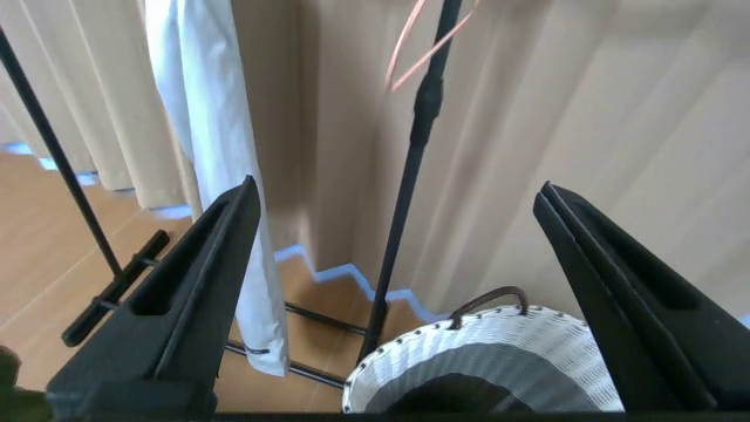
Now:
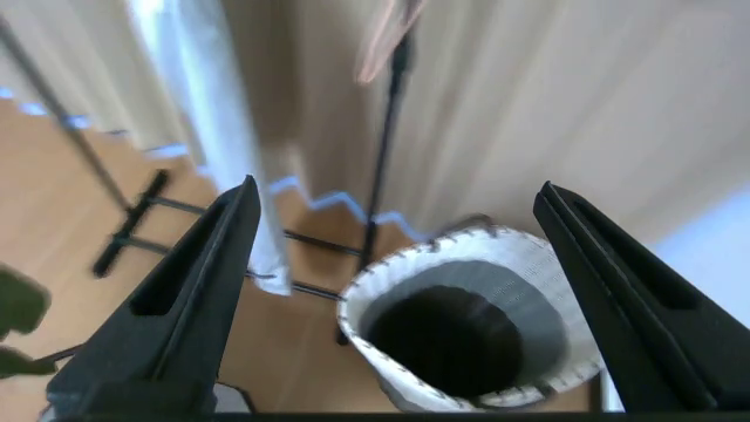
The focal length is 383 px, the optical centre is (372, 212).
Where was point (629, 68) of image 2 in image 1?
[664, 134]
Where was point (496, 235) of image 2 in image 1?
[526, 311]
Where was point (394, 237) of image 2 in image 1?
[405, 317]
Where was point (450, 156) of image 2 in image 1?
[468, 227]
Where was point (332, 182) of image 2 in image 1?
[339, 251]
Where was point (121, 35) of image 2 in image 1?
[140, 91]
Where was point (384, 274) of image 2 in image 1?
[396, 354]
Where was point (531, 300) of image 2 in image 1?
[567, 397]
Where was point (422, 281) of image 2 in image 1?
[438, 367]
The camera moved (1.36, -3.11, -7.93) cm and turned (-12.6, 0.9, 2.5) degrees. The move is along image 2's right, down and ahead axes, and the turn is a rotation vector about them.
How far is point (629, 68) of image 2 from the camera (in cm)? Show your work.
In image 1: (664, 134)
Lens distortion: small
Corrected for the turn = (664, 134) rotated by (12.6, -0.9, -2.5) degrees = (671, 28)
Parallax in x = 671 - 629 = 42 px
Pixels from centre = 671 - 372 = 299 px
Depth = (focal length · move right - pixels from centre · move ahead) / parallax = (383 · 1.36 - 299 · (-7.93)) / 42 = (520.88 - (-2371.07)) / 42 = 2891.95 / 42 = 68.9 cm
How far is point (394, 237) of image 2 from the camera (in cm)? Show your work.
In image 1: (405, 317)
Lens distortion: small
Corrected for the turn = (405, 317) rotated by (12.6, -0.9, -2.5) degrees = (400, 229)
Parallax in y = 229 - 237 = -8 px, too small to triangulate
Depth by eye ≈ 125.9 cm
